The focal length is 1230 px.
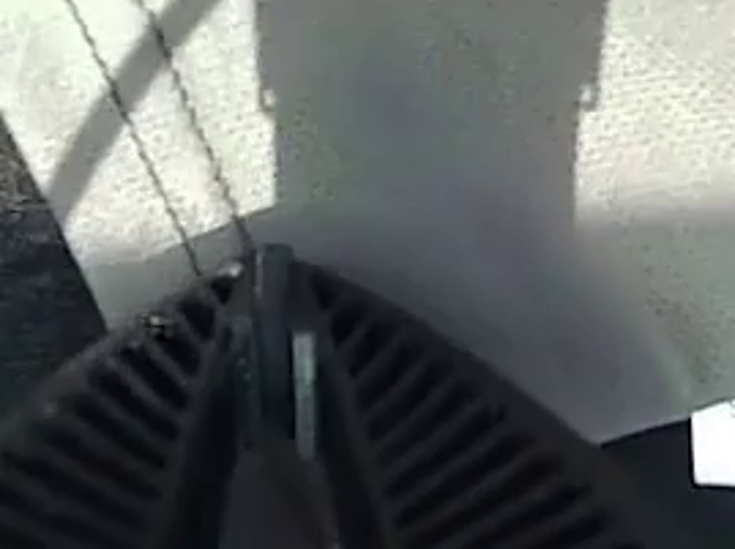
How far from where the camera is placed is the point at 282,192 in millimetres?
156

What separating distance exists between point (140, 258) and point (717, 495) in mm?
97

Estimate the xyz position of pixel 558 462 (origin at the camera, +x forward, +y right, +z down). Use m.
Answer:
(0.102, 0.016, 0.015)

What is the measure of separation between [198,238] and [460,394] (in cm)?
5.9

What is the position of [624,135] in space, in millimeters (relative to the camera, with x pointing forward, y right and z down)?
(155, 33, -18)

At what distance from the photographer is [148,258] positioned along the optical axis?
0.534 feet

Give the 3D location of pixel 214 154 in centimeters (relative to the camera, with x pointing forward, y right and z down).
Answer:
(15.5, -1.9, -1.5)

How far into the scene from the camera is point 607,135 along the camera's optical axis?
155mm

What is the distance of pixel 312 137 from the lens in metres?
0.153

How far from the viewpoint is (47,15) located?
14.8 centimetres

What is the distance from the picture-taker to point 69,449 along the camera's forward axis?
0.344 feet

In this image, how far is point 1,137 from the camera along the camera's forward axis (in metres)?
0.160

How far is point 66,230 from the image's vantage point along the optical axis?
0.165 metres

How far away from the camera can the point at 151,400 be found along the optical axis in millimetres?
112
